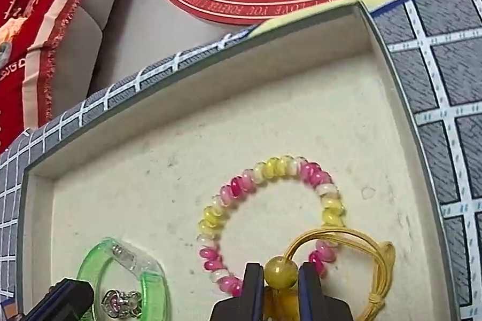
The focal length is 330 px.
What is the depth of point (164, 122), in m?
0.193
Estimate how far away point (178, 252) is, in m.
0.170
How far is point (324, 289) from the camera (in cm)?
13.5
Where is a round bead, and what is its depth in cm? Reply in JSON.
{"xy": [279, 274], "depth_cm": 12.0}
